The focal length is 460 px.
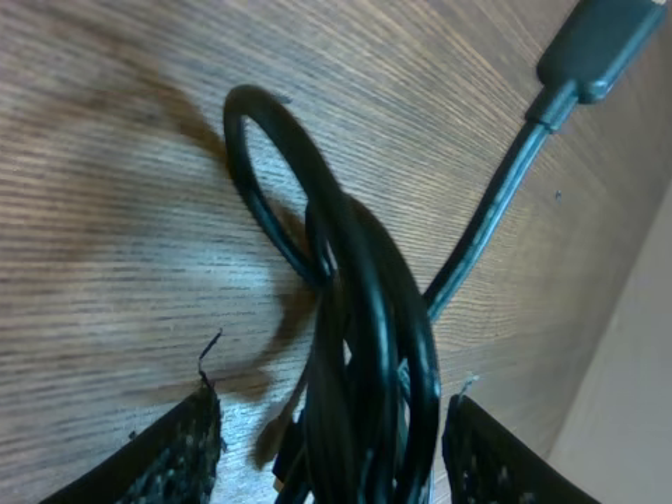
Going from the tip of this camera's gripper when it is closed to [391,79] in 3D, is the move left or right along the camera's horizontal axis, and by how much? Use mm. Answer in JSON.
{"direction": "right", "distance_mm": 20}

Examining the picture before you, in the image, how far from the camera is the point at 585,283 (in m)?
0.466

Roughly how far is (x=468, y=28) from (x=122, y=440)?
190 mm

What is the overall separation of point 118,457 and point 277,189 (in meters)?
0.090

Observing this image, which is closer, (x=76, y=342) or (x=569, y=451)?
(x=76, y=342)

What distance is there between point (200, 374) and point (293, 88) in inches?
3.62

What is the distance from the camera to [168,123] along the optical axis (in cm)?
10.9

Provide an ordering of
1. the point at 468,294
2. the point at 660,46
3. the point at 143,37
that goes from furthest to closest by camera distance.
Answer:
the point at 660,46, the point at 468,294, the point at 143,37

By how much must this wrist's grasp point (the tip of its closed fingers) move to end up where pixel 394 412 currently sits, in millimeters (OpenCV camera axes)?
(11, -5, -14)

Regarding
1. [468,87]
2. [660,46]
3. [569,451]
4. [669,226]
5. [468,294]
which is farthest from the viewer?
[569,451]

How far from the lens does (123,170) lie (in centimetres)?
10.6

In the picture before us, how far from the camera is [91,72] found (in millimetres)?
94

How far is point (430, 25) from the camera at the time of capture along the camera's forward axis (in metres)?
0.163

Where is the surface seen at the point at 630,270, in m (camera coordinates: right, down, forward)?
(0.418, 0.027, 0.637)

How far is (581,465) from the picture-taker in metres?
0.681

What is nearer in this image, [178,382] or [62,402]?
[62,402]

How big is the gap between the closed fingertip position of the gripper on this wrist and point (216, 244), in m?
0.061

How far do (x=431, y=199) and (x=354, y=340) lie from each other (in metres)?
0.134

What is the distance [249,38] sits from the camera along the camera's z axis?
11.6cm

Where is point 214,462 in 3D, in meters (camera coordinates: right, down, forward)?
(-0.025, 0.043, 0.092)

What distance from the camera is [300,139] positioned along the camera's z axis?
0.264 ft

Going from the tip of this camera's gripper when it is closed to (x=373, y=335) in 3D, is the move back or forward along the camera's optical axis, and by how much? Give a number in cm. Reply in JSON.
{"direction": "back", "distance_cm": 1.8}

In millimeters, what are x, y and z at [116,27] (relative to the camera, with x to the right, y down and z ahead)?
(-46, -47, 95)

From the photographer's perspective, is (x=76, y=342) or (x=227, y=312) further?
(x=227, y=312)

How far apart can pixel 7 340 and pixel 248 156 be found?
0.231 feet

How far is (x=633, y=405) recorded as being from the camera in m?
0.639
